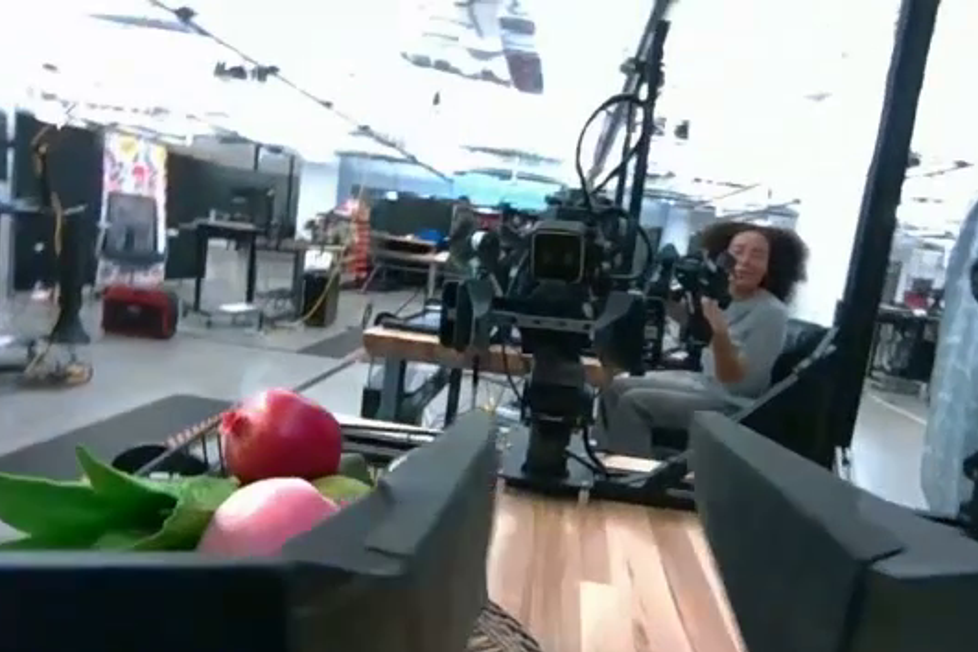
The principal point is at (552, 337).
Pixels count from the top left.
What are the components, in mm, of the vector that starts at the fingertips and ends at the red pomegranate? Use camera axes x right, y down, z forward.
(-201, 50, 313)
